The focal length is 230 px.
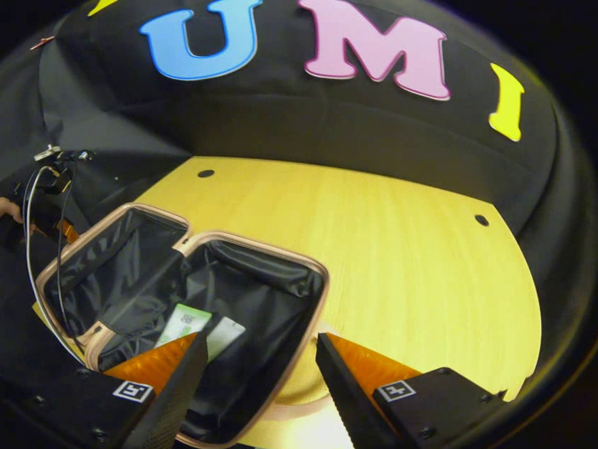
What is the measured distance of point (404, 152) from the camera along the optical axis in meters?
0.57

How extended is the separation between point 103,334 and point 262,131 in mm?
653

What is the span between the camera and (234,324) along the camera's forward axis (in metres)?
0.28

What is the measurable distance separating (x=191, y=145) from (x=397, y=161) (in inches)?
26.42

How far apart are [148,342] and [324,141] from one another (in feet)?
2.16

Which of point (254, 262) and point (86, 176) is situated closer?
point (254, 262)

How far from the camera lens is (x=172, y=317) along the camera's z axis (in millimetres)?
266

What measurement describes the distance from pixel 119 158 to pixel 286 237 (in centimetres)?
64.0

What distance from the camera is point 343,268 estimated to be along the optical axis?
39.1 centimetres

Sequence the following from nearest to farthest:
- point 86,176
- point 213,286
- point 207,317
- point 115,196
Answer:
point 207,317, point 213,286, point 86,176, point 115,196

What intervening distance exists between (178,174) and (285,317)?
628mm

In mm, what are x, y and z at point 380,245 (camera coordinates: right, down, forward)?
(169, 44, 442)

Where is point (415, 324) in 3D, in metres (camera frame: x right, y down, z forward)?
(0.199, 0.175, 0.300)

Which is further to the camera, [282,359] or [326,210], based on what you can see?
[326,210]

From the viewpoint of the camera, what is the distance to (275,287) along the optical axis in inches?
13.14

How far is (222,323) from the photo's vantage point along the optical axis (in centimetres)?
28.1

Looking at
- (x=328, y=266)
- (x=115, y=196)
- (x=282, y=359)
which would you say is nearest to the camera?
(x=282, y=359)

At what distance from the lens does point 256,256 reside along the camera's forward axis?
33.3cm

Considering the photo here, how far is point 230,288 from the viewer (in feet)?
1.09

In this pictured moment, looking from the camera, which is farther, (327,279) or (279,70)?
(279,70)

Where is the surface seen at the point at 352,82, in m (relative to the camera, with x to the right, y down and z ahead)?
(0.147, -0.383, 0.431)

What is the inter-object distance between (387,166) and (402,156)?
0.06 metres

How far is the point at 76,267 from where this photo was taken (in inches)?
10.25
